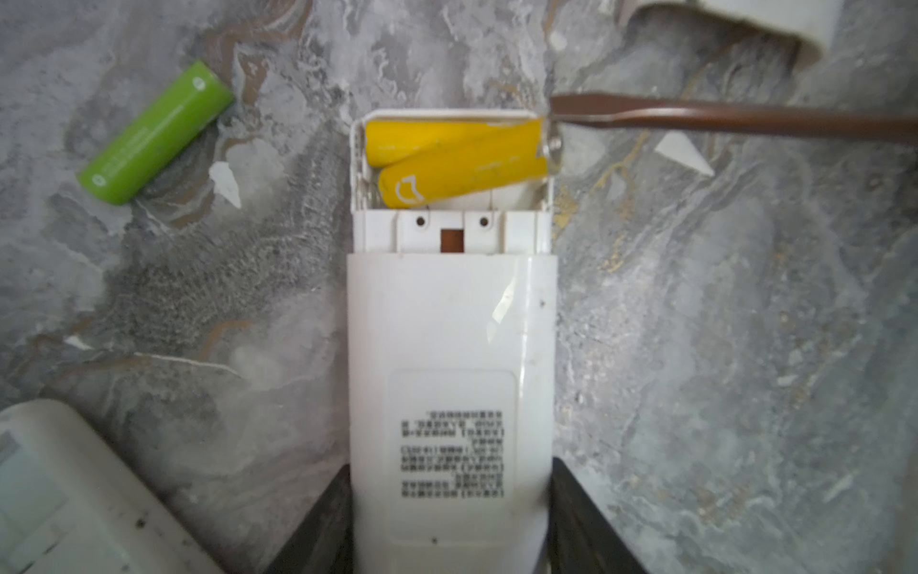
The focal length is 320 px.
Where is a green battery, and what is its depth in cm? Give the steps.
Location: (196, 98)
Edges: (95, 195), (217, 77)
Apparent size = √((217 − 95)² + (195 − 77)²) = 170 px
True size ≈ 4.2 cm
Depth = focal length × true size ÷ apparent size = 320 × 4.2 ÷ 170 = 7.9 cm
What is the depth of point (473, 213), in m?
0.080
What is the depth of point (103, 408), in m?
0.095
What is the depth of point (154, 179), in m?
0.091
